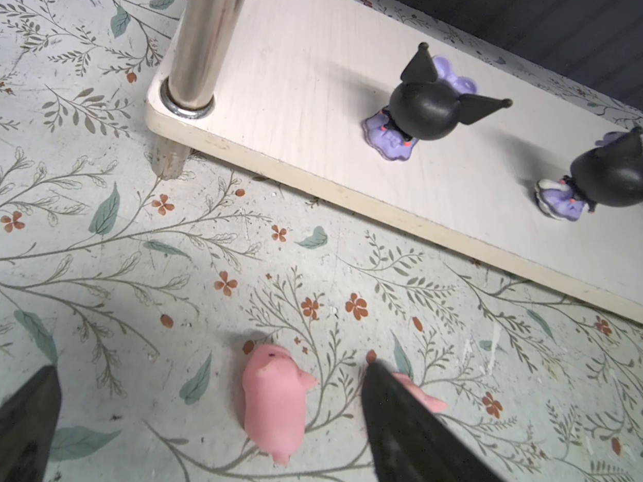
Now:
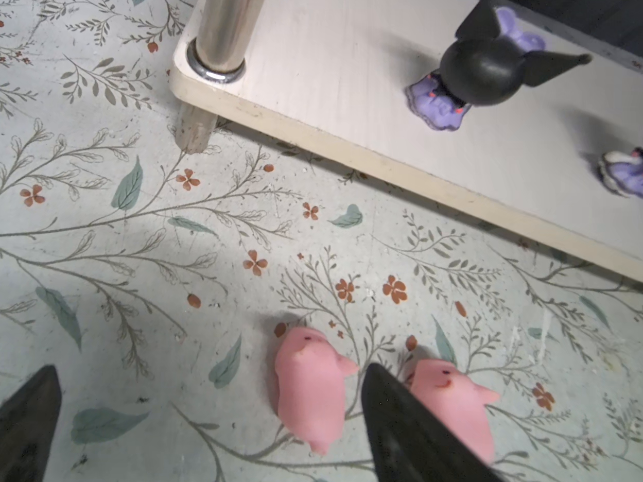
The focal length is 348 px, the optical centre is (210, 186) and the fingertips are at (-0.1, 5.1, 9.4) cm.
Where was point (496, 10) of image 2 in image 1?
[433, 57]
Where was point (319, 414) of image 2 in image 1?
[282, 427]
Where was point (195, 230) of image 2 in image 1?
[169, 253]
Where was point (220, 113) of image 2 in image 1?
[190, 145]
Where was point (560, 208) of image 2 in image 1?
[498, 231]
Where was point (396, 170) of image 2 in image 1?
[352, 197]
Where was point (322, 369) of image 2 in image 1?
[284, 384]
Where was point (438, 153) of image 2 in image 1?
[391, 181]
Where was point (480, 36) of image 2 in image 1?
[421, 80]
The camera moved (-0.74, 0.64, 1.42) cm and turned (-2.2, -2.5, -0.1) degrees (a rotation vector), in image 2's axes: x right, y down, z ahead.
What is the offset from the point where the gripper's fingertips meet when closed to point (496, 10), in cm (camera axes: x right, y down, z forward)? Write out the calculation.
In image 1: (433, 57)
Lens distortion: small
With the camera's turn undone = (433, 57) rotated by (2.2, 2.5, 0.1) degrees = (459, 38)
Parallax in x = 459 − 496 = -37 px
Pixels from centre = 459 − 210 = 249 px
Depth = (focal length × move right − pixels from centre × move ahead) / parallax = (348 × (-0.74) − 249 × 1.42) / (-37) = (-257.52 − 353.58) / (-37) = -611.1 / (-37) = 16.5 cm
Right of the camera ≈ 13.6 cm
Down from the camera ≈ -7.8 cm
Offset = (right, down, depth) − fingertips = (13.6, -7.8, 16.5) − (-0.1, 5.1, 9.4) = (13.7, -12.9, 7.1) cm
Between the fingers? no
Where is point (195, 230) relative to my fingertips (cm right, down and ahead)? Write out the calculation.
In image 1: (169, 253)
Lens distortion: small
With the camera's turn undone = (169, 253) rotated by (2.2, 2.5, 0.1) degrees = (184, 239)
Parallax in x = 184 − 195 = -11 px
Pixels from centre = 184 − 210 = -26 px
Depth = (focal length × move right − pixels from centre × move ahead) / parallax = (348 × (-0.74) − (-26) × 1.42) / (-11) = (-257.52 − (-36.92)) / (-11) = -220.6 / (-11) = 20.1 cm
Right of the camera = (x − centre x) × depth / focal length = (195 − 210) × 20.1 / 348 = -0.9 cm
Down from the camera = (y − centre y) × depth / focal length = (230 − 186) × 20.1 / 348 = 2.5 cm
Offset = (right, down, depth) − fingertips = (-0.9, 2.5, 20.1) − (-0.1, 5.1, 9.4) = (-0.8, -2.6, 10.7) cm
Between the fingers? no
